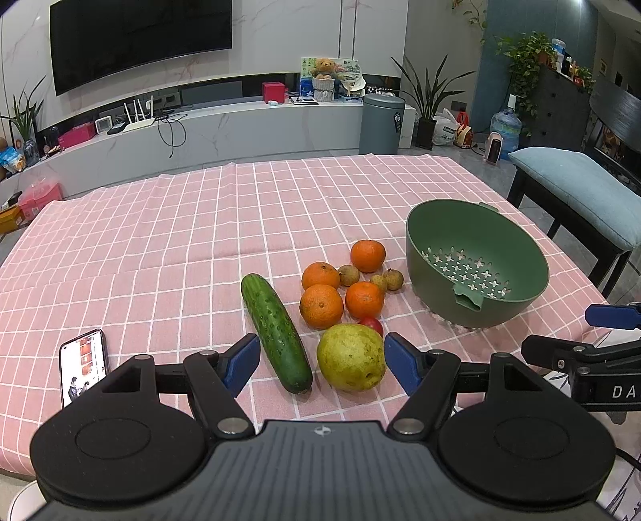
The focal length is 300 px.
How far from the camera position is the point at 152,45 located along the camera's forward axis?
1.174 m

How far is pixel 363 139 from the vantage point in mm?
1713

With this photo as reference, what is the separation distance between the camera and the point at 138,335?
0.959ft

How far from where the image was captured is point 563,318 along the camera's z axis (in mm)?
332

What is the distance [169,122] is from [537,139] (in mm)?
3049

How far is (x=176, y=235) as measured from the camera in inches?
17.17

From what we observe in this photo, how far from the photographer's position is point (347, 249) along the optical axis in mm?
423

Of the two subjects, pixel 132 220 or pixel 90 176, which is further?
pixel 90 176

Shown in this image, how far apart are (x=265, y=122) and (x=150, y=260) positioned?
148.1cm

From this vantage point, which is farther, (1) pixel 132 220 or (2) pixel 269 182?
(2) pixel 269 182

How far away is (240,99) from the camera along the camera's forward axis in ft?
5.550

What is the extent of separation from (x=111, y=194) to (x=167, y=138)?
3.804ft

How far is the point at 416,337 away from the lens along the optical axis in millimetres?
315

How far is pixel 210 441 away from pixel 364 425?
3.5 cm

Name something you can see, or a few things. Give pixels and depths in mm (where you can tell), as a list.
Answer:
- phone (83, 363): 238 mm
- pink checked tablecloth (160, 241): 425 mm
- green colander (477, 261): 412 mm
- blue cushion (577, 188)
- cucumber (275, 331): 272 mm
- yellow-green pear (351, 357): 231 mm

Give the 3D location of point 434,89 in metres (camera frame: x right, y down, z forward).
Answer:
(0.798, -1.261, 1.741)

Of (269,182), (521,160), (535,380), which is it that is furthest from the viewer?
(521,160)

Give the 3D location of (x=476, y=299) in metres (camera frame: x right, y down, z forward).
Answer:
(0.143, 0.030, 0.250)
